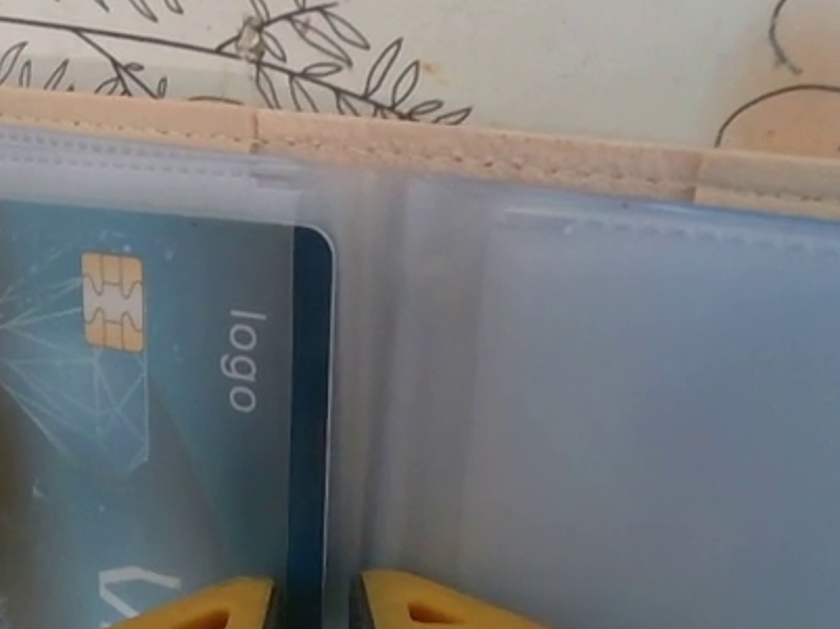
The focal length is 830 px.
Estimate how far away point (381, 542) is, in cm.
9.4
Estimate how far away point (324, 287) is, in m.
0.088
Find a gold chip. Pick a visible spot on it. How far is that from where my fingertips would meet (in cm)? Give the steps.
Where the fingertips would meet: at (318, 616), depth: about 9.4 cm
Gold chip: at (118, 301), depth: about 9.5 cm
Ahead = object depth - fingertip depth = 9.5 - 9.4 = 0.1 cm
Right of the fingertips: about -2.3 cm
Down from the fingertips: about -3.6 cm
Straight-line distance = sqrt(ahead^2 + right^2 + down^2) = sqrt(0.1^2 + (-2.3)^2 + (-3.6)^2) = 4.3 cm
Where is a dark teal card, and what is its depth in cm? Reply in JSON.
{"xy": [124, 421], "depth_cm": 9.9}
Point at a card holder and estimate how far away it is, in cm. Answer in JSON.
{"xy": [523, 161], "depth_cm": 8.0}
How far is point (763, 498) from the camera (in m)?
0.076
